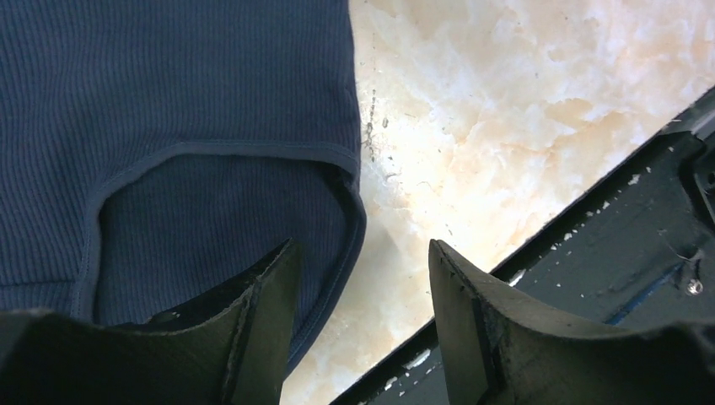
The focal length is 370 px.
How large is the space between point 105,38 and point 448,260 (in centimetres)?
14.9

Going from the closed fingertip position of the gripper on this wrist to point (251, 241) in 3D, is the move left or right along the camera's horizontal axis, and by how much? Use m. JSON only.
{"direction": "left", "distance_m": 0.047}

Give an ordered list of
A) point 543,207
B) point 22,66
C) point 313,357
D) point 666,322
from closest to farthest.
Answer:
1. point 22,66
2. point 313,357
3. point 543,207
4. point 666,322

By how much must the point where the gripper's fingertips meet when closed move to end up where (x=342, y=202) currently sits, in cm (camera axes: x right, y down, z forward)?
(-0.9, -1.9, 1.5)

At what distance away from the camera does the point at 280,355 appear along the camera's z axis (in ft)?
0.374

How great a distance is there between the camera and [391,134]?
16.9cm

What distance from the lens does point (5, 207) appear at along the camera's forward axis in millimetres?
132

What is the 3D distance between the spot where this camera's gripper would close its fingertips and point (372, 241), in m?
0.023

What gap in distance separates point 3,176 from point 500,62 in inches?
8.45

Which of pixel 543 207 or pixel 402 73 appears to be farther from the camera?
pixel 543 207

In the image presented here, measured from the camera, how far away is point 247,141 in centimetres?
14.7

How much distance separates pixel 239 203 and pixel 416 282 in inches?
3.57

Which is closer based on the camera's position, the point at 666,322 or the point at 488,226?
the point at 488,226

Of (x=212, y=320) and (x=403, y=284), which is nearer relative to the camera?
(x=212, y=320)

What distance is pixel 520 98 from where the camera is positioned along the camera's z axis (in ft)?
0.608

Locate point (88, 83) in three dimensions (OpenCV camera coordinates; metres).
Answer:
(-0.102, -0.044, 0.133)

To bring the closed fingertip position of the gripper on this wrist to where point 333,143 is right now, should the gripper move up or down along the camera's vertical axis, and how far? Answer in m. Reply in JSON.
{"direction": "up", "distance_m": 0.045}

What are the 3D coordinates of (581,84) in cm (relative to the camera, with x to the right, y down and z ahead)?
(11.7, -6.3, 19.4)

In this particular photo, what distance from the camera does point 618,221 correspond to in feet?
0.675

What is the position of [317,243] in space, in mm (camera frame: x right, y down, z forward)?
(-21, 18, 163)

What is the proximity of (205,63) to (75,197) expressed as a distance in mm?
70

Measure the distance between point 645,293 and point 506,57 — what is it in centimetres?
16.0

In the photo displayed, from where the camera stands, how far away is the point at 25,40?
12.8 centimetres

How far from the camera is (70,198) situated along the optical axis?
135mm

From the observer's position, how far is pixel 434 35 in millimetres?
171

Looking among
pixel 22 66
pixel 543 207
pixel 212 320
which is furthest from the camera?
pixel 543 207

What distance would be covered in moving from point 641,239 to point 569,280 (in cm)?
5.3
